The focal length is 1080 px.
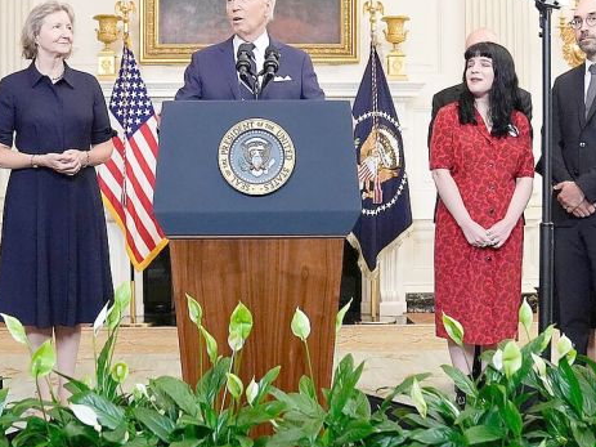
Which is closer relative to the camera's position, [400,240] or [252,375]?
[252,375]

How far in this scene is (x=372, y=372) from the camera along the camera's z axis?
217 inches

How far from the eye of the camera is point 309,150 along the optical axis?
9.20 ft

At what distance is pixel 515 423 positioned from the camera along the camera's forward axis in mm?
2239

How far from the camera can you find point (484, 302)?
13.7 feet

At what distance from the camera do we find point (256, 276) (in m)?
2.81

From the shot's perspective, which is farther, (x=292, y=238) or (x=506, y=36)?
(x=506, y=36)

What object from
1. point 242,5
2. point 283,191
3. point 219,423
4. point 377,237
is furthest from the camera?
point 377,237

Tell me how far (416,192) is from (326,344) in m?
5.50

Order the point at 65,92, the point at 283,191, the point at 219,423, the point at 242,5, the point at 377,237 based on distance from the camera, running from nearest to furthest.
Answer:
1. the point at 219,423
2. the point at 283,191
3. the point at 242,5
4. the point at 65,92
5. the point at 377,237

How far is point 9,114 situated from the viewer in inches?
156

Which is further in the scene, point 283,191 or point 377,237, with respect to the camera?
point 377,237

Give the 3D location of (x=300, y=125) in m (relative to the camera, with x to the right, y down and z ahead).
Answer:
(0.01, -0.25, 2.80)

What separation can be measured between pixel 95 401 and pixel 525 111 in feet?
8.42

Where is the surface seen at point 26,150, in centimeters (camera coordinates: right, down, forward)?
(-100, -27, 399)

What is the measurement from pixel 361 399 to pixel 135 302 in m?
5.47

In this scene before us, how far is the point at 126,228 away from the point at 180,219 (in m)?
3.99

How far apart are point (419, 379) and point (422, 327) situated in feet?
16.2

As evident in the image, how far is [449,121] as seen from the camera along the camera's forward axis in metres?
4.19

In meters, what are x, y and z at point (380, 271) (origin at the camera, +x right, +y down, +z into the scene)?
(0.60, 0.35, 7.84)

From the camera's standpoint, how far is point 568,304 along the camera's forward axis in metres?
4.19

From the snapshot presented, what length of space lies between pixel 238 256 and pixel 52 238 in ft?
4.63

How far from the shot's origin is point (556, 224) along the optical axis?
4277 millimetres
